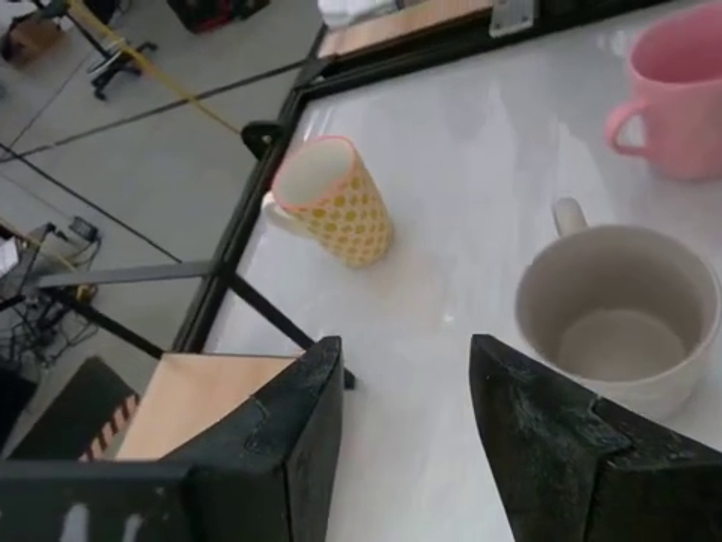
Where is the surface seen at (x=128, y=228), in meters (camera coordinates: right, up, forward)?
(-1.253, 0.230, 2.639)

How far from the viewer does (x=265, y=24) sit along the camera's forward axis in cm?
335.9

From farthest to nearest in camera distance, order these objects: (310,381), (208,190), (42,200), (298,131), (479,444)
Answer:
(42,200), (208,190), (298,131), (479,444), (310,381)

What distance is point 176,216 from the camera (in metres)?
2.558

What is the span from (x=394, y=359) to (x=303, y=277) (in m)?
0.158

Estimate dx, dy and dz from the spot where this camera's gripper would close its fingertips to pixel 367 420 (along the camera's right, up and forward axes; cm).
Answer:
(-0.6, -10.1, 28.2)

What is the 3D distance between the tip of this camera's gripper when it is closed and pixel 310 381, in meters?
0.036

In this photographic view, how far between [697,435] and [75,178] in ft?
13.020

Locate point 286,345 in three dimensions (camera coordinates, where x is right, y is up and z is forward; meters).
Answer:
(-0.073, -0.073, 0.479)

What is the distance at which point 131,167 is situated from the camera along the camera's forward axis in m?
3.150

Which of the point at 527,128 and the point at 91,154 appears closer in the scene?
the point at 527,128

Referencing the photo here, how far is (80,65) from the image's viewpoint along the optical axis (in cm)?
451.8

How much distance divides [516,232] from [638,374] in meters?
0.159

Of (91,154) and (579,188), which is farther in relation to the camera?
(91,154)

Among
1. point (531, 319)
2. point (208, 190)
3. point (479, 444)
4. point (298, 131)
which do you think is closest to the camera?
point (531, 319)

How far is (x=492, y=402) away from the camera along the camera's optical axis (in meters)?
0.091

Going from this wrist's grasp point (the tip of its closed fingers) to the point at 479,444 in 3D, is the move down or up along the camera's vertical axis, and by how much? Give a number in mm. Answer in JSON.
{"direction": "down", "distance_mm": 102}

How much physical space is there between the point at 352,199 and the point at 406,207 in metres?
0.105

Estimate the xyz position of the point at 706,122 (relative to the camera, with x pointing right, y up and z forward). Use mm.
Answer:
(236, 101, 327)

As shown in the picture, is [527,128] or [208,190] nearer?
[527,128]

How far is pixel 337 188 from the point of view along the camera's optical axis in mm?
405

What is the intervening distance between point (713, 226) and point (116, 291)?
259.7 centimetres

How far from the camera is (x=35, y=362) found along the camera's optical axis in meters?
2.428

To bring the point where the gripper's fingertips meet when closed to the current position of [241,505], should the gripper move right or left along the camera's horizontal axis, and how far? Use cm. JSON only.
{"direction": "left", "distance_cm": 2.2}

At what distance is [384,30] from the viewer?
2.370ft

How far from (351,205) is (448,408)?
7.32 inches

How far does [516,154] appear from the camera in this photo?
0.480m
